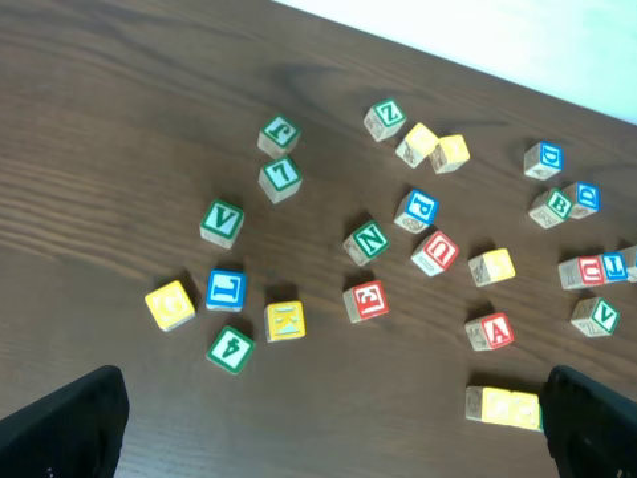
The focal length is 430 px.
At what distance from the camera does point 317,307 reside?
412 mm

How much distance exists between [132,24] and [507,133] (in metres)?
0.447

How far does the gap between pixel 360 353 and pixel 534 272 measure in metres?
0.225

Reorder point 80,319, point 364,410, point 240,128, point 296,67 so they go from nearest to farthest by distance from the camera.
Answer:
point 80,319 < point 364,410 < point 240,128 < point 296,67

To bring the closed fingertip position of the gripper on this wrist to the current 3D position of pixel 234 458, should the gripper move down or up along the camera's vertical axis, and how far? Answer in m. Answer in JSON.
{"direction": "down", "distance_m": 0.149}

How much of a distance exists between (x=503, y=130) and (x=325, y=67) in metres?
0.232

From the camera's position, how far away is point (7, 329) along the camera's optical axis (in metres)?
0.351

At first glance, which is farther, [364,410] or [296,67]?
[296,67]

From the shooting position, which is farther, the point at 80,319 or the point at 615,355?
the point at 615,355

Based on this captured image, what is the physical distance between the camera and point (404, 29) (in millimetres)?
514

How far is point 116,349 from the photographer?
1.194ft

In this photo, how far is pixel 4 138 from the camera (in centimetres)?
39.4

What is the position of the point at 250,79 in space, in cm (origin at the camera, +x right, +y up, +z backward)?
(-7.3, 17.3, -46.8)

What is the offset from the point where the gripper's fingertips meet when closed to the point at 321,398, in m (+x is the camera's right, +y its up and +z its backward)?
(0.001, -0.111, -0.293)

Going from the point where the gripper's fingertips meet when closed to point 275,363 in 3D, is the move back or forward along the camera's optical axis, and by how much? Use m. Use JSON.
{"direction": "forward", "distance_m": 0.293}

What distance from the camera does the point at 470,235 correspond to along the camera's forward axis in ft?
1.547

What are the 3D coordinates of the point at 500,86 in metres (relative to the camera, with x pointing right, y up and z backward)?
(0.235, 0.196, -0.546)

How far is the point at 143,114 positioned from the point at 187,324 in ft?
0.694

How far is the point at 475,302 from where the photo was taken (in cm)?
45.0

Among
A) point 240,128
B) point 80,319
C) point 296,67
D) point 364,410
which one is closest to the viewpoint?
point 80,319

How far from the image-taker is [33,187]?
1.271ft

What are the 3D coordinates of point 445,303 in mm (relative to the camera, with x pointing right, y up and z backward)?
(131, -67, -442)

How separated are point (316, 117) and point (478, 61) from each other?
232 millimetres

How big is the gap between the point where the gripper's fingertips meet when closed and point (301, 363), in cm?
30.9

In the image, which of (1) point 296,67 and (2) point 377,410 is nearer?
(2) point 377,410

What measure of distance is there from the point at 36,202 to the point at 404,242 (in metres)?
0.347

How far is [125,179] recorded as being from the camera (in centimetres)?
40.7
